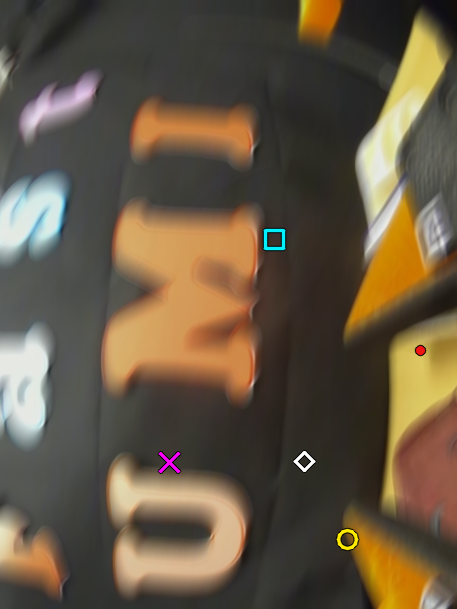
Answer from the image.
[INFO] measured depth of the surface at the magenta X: 62.4 centimetres
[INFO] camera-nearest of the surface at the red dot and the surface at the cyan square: the surface at the red dot
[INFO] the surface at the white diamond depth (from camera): 64.1 centimetres
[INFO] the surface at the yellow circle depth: 61.1 centimetres
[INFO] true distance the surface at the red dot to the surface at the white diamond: 38.0 centimetres
